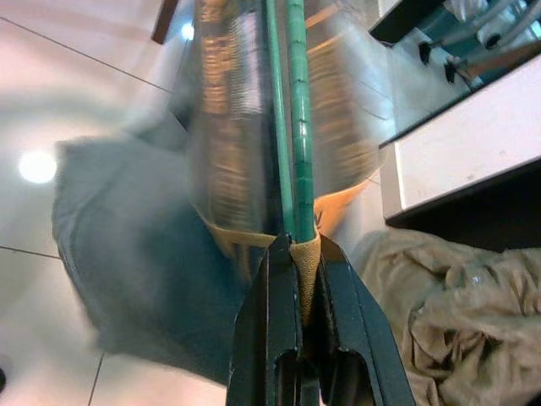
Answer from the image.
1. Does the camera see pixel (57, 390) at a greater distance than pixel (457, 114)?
no
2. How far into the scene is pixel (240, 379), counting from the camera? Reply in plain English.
2.6 in from the camera.
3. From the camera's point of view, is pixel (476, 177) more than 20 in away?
yes
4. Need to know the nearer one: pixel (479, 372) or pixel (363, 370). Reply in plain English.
Going with pixel (363, 370).
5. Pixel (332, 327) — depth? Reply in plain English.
Close to 2.7 in.
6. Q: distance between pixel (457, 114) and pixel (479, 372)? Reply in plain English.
Estimated: 33.5 in.
